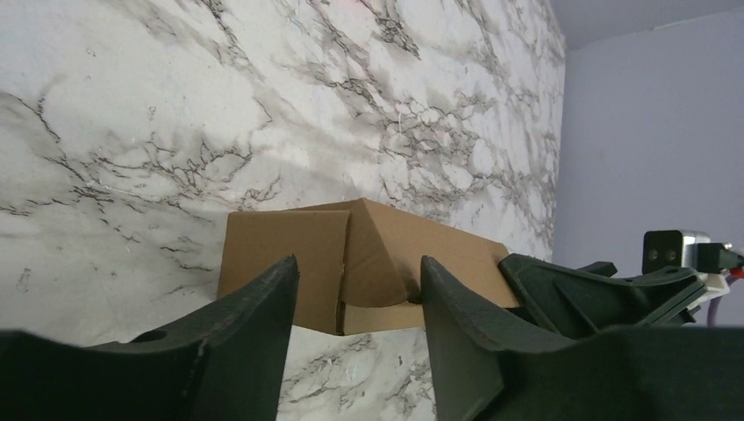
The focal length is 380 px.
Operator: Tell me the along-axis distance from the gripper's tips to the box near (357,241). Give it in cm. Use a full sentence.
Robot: Along the gripper's pointing direction, the box near (357,241) lies ahead of the fingertips by 1.2 cm.
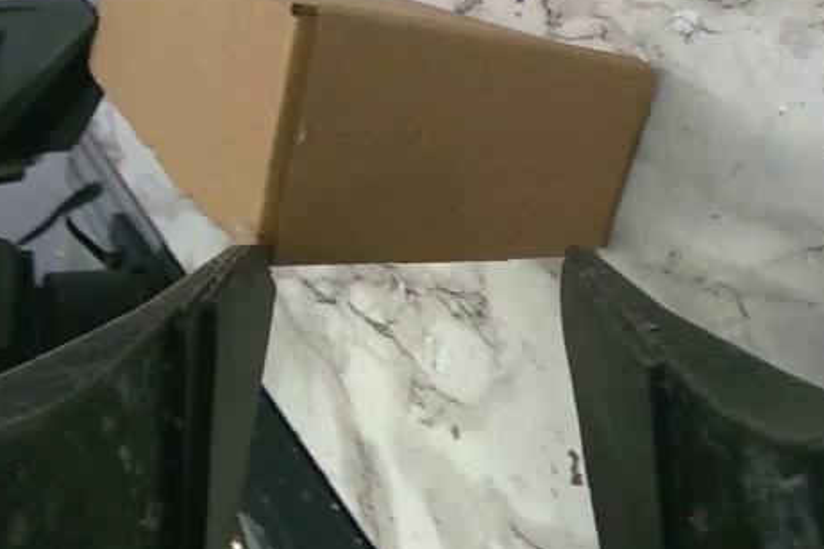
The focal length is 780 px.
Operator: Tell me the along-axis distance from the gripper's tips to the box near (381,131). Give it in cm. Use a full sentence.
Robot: Along the gripper's pointing direction, the box near (381,131) lies ahead of the fingertips by 2.2 cm.
